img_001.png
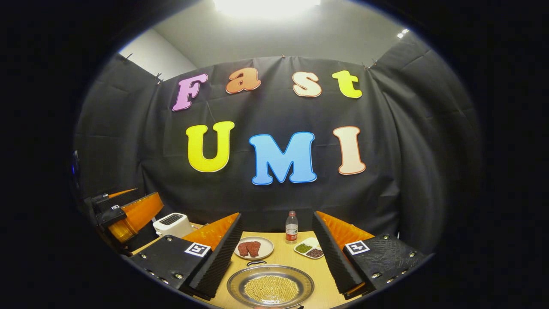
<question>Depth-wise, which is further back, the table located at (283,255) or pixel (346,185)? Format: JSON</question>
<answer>{"value": "pixel (346,185)"}</answer>
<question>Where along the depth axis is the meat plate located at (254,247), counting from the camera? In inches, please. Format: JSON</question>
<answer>{"value_in": 21.0}</answer>
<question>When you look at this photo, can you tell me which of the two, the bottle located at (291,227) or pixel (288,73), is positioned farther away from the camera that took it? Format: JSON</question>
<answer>{"value": "pixel (288,73)"}</answer>
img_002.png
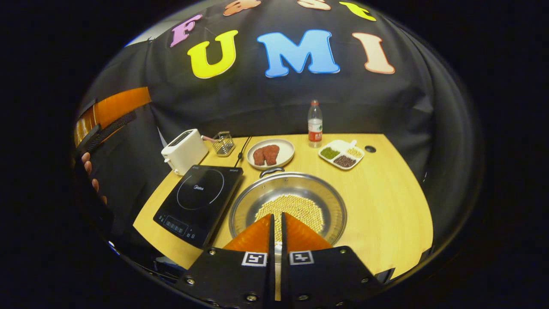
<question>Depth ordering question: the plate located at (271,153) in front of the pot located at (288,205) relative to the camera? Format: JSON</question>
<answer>{"value": false}</answer>
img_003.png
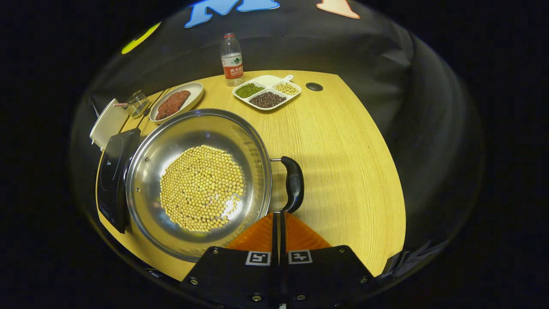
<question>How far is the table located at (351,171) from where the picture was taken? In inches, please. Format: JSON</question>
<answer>{"value_in": 8.9}</answer>
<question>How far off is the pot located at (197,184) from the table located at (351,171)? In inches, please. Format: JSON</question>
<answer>{"value_in": 10.9}</answer>
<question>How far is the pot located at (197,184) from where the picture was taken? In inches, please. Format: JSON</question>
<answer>{"value_in": 8.1}</answer>
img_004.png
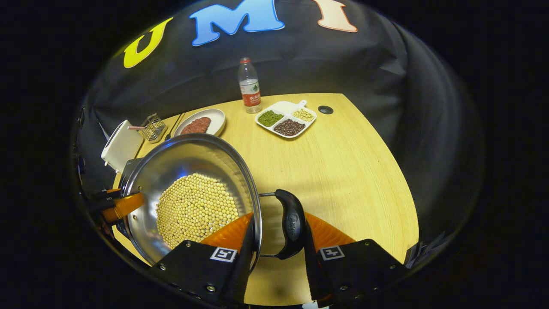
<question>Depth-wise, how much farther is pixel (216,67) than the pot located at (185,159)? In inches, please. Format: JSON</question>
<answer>{"value_in": 7.1}</answer>
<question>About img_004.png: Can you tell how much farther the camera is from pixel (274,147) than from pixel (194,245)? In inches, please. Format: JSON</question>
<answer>{"value_in": 11.8}</answer>
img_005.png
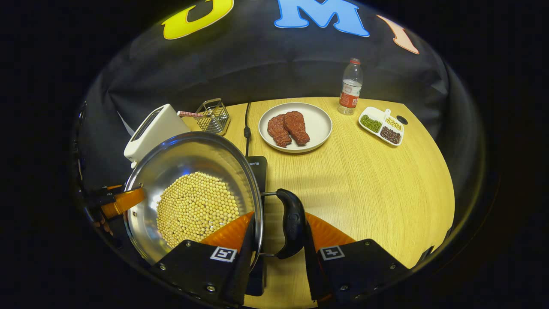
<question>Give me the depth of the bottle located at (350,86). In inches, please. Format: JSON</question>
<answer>{"value_in": 12.3}</answer>
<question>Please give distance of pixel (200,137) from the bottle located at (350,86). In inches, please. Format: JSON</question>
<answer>{"value_in": 16.3}</answer>
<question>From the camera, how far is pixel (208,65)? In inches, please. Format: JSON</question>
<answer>{"value_in": 13.4}</answer>
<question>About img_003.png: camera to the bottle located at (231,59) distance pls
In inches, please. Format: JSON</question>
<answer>{"value_in": 11.1}</answer>
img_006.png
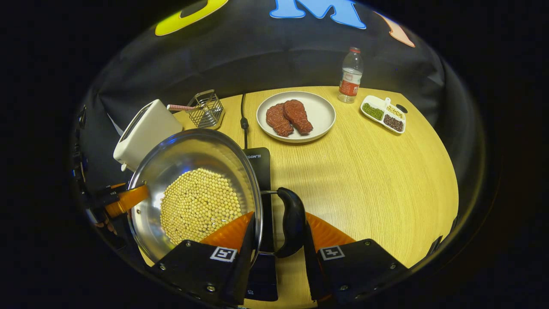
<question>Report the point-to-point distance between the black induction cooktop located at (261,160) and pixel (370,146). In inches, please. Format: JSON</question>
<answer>{"value_in": 10.6}</answer>
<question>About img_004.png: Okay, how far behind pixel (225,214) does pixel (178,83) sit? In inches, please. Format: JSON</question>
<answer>{"value_in": 8.8}</answer>
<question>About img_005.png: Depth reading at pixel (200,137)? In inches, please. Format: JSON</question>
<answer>{"value_in": 7.2}</answer>
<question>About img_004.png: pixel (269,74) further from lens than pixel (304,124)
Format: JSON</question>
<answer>{"value": true}</answer>
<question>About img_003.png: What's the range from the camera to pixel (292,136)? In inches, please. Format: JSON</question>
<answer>{"value_in": 10.6}</answer>
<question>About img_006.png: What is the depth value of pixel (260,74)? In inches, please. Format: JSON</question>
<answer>{"value_in": 15.8}</answer>
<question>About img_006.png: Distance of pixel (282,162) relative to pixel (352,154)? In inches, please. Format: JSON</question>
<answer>{"value_in": 6.4}</answer>
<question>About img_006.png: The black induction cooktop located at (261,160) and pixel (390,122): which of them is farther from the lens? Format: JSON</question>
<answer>{"value": "pixel (390,122)"}</answer>
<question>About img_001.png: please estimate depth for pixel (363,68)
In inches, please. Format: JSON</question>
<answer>{"value_in": 28.7}</answer>
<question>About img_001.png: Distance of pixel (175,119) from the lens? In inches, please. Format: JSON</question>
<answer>{"value_in": 29.3}</answer>
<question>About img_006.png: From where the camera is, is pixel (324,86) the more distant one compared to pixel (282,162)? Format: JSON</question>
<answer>{"value": true}</answer>
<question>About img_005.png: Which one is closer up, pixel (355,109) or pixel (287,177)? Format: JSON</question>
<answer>{"value": "pixel (287,177)"}</answer>
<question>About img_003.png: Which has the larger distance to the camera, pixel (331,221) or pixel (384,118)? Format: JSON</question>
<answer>{"value": "pixel (384,118)"}</answer>
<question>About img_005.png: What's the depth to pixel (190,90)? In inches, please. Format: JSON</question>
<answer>{"value_in": 16.0}</answer>
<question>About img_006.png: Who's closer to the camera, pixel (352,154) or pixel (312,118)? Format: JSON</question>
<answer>{"value": "pixel (352,154)"}</answer>
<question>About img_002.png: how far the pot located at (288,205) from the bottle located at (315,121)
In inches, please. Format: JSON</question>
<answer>{"value_in": 14.8}</answer>
